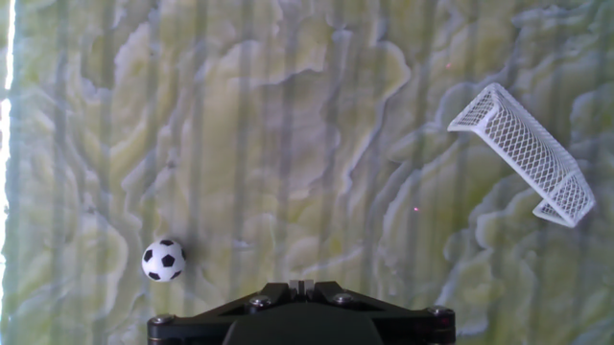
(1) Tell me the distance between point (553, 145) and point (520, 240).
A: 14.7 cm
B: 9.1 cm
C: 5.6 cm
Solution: B
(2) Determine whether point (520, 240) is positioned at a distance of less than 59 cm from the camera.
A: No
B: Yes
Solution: B
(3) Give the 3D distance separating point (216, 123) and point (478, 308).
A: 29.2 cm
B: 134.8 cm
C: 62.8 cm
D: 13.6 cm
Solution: A
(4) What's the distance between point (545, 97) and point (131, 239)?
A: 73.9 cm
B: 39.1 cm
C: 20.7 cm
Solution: B
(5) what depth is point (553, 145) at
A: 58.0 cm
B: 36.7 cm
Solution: B
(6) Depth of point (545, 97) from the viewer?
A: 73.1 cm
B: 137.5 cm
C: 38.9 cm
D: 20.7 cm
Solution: C
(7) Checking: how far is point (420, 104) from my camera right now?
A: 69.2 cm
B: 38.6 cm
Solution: B
